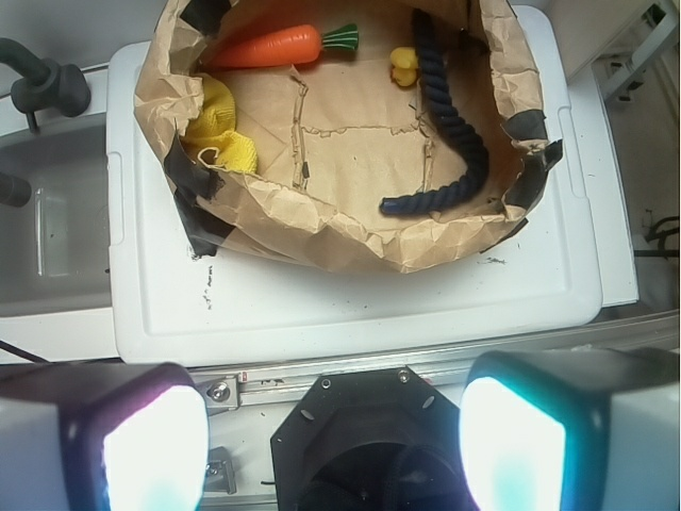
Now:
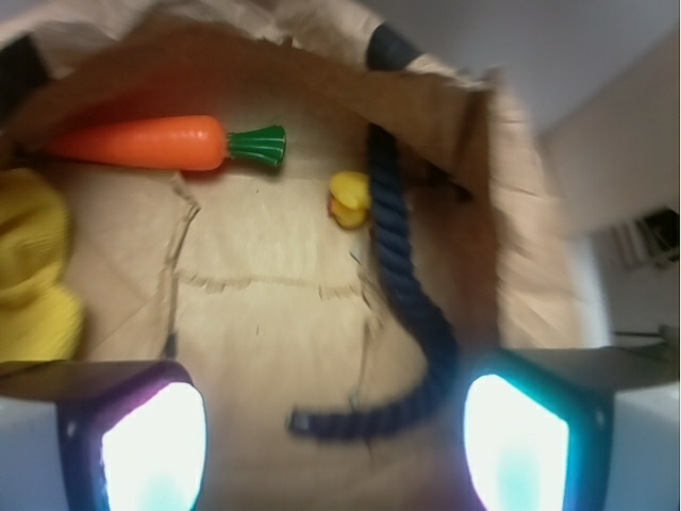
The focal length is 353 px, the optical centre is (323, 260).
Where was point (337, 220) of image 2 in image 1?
[398, 83]
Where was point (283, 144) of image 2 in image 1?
[357, 35]
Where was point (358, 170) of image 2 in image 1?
[407, 46]
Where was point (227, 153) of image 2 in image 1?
[321, 47]
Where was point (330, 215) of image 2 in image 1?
[392, 81]
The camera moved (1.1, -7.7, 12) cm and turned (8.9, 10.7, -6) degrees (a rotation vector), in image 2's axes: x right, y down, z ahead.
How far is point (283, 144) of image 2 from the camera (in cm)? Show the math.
In image 1: (357, 35)
Lens distortion: too large to triangulate
Depth by eye: about 19.3 cm
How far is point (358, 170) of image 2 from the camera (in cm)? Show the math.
In image 1: (407, 46)
Lens distortion: too large to triangulate
Depth by eye: about 21.1 cm
